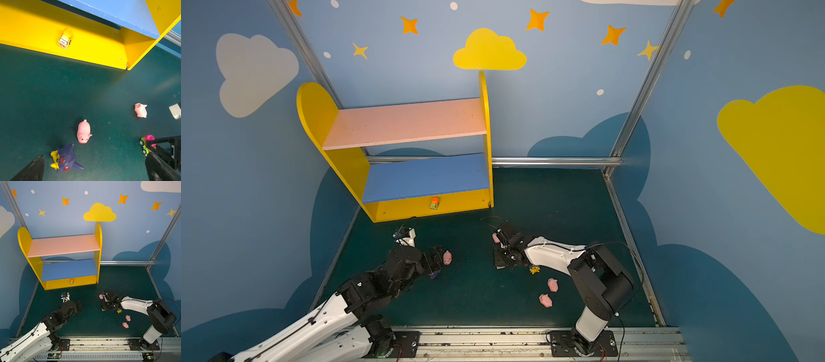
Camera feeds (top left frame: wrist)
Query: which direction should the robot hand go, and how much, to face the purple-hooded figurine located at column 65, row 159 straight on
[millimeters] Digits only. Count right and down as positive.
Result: (-46, 70)
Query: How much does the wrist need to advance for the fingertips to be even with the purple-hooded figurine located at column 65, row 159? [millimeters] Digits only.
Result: 48
